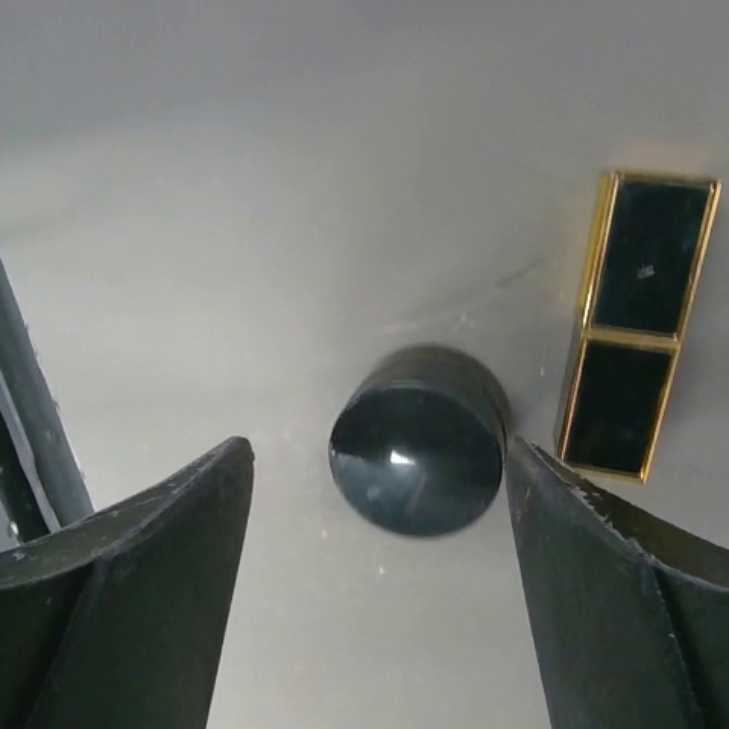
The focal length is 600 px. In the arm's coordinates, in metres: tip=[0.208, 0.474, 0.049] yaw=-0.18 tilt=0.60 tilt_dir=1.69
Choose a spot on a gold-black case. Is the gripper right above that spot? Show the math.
Gold-black case: at (637, 327)
Spot straight below the gripper: (380, 446)
Gap right in the picture: about 0.059 m
Gap up in the picture: about 0.032 m
Picture right, in the arm's axes = (cos(yaw), sin(yaw)) = (cos(-0.18), sin(-0.18)) = (0.984, -0.179)
Picture up, in the arm's axes = (-sin(yaw), cos(yaw)) = (0.179, 0.984)
Move = gap right * picture right + gap up * picture up = 0.059 * (0.984, -0.179) + 0.032 * (0.179, 0.984) = (0.064, 0.021) m
Target = tip + move = (0.208, 0.474) + (0.064, 0.021) = (0.272, 0.495) m
Distance to move = sqrt(0.064^2 + 0.021^2) = 0.067 m
Lined up (within 0.02 m)? 0.067 >= 0.02, so no
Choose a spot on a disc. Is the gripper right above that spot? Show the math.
Disc: at (416, 463)
Spot straight below the gripper: (380, 446)
Gap right in the picture: about 0.010 m
Gap up in the picture: about -0.004 m
Picture right, in the arm's axes = (cos(yaw), sin(yaw)) = (cos(-0.18), sin(-0.18)) = (0.984, -0.179)
Picture up, in the arm's axes = (-sin(yaw), cos(yaw)) = (0.179, 0.984)
Move = gap right * picture right + gap up * picture up = 0.010 * (0.984, -0.179) + (-0.004) * (0.179, 0.984) = (0.009, -0.006) m
Target = tip + move = (0.208, 0.474) + (0.009, -0.006) = (0.217, 0.468) m
Distance to move = sqrt(0.009^2 + (-0.006)^2) = 0.011 m
Lined up (within 0.02 m)? 0.011 < 0.02, so yes
